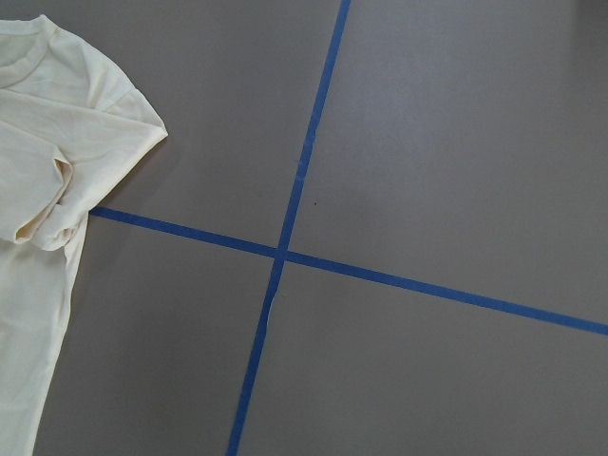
please estimate depth for the spot at pixel (305, 370)
Answer in meters.
Answer: 0.406
So how far away from us is the spot at pixel (22, 281) in this picture (meters)?
Answer: 0.414
Taking the spot at pixel (251, 430) as the closer one, how much farther is the spot at pixel (459, 118) (meters)?
Answer: 0.060
Depth to the spot at pixel (155, 200), please. Answer in meters.
Answer: 0.433
What's the camera's distance to the spot at pixel (475, 425) (meters)?
Answer: 0.401
So how far away from us is the spot at pixel (128, 171) in this picture (meters)?
Answer: 0.429
